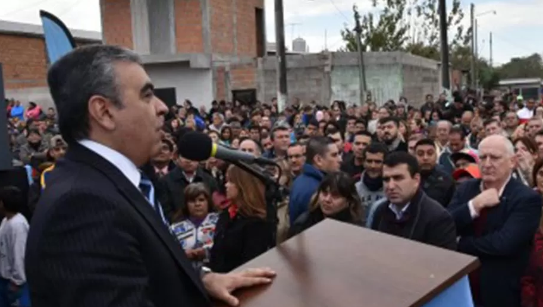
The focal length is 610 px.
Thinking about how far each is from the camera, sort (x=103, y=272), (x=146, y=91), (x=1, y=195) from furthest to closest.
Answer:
(x=1, y=195) > (x=146, y=91) > (x=103, y=272)

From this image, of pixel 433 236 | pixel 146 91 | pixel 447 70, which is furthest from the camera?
pixel 447 70

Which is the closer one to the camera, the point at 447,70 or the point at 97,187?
the point at 97,187

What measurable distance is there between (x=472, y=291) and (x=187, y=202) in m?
2.40

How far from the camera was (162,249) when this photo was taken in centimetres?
158

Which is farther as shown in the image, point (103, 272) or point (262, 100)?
point (262, 100)

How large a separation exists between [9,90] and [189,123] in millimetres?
15560

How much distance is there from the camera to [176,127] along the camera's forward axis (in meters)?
12.0

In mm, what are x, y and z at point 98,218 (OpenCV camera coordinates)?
(-410, 155, 1480)

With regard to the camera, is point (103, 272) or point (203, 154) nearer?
point (103, 272)

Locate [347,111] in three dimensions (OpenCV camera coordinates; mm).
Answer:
(1970, -1072, 15685)

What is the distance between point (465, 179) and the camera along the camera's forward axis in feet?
16.5

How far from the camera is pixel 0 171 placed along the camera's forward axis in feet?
23.6

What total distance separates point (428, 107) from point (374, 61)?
6.89 m

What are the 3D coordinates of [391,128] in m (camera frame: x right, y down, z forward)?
(1.51, -0.31, 7.59)

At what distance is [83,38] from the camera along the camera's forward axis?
33.9 meters

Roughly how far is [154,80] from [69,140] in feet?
74.8

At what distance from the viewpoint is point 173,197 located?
6.05 meters

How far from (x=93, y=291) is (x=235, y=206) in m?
2.82

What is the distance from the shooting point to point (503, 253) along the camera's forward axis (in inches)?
139

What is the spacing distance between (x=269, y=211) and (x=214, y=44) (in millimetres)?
21669

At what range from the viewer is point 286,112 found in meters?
17.1

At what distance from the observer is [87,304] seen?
1423 mm
